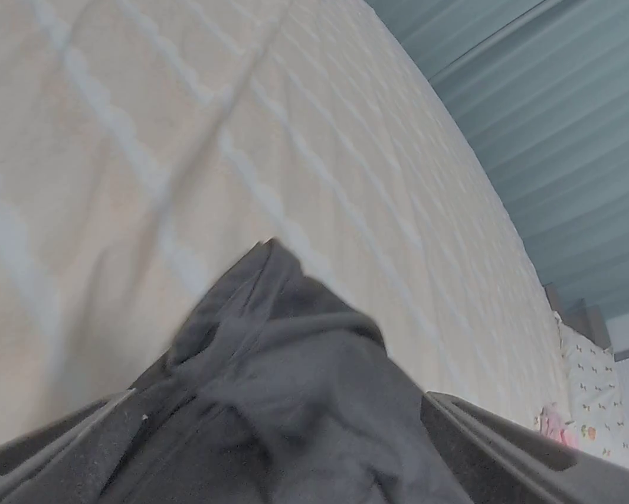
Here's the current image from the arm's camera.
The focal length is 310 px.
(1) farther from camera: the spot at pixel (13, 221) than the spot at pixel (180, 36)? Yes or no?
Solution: no
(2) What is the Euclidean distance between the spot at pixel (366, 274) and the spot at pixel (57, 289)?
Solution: Estimated: 20.9 cm.
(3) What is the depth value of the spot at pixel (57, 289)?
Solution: I'd say 9.5 cm.
